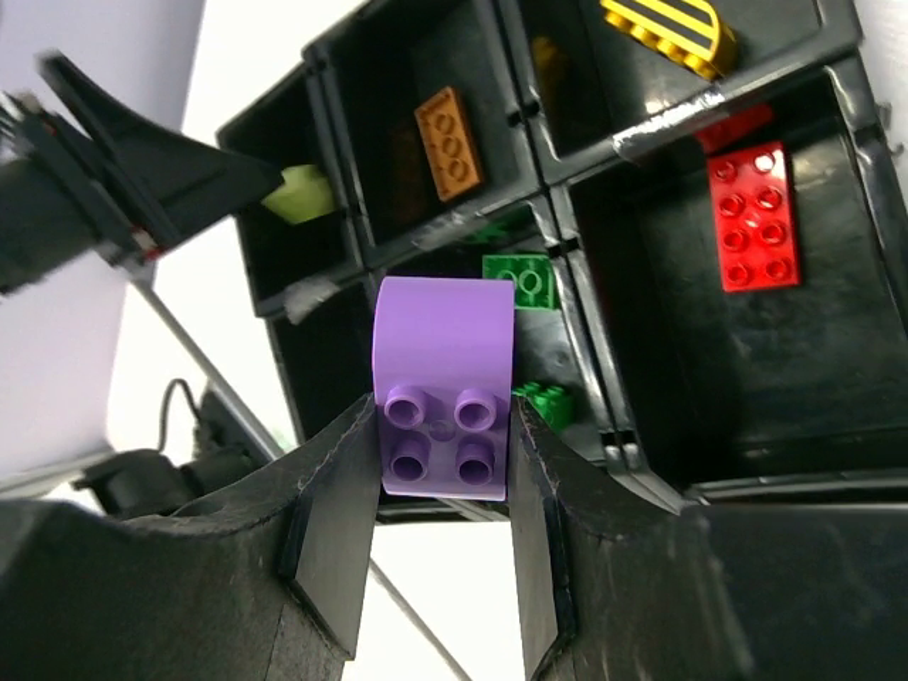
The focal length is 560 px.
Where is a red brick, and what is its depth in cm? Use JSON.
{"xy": [754, 213], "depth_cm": 26.1}
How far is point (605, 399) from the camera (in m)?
0.25
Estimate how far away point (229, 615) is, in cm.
5.8
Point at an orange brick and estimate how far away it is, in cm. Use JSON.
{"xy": [444, 139], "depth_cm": 35.5}
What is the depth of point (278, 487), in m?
0.09
